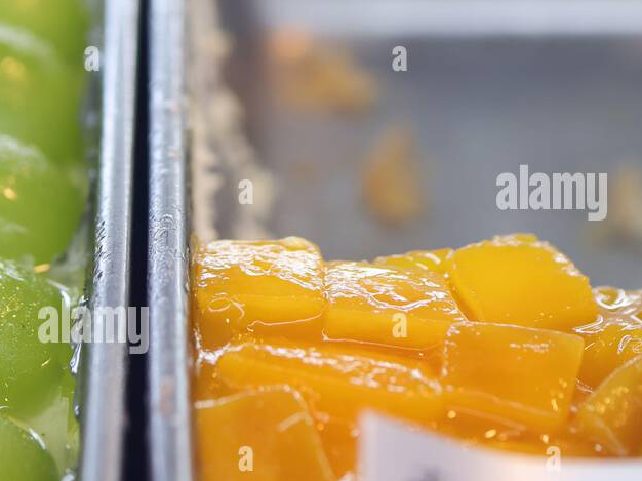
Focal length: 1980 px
How long is the diced mango @ <338, 377>, as best you can tell? Answer in a sentence.
Answer:
The longest visible dimension of the diced mango @ <338, 377> is 17 mm.
The diced mango @ <338, 377> — depth? Answer in a sentence.
Answer:
In camera coordinates, the diced mango @ <338, 377> has a depth of 149 mm.
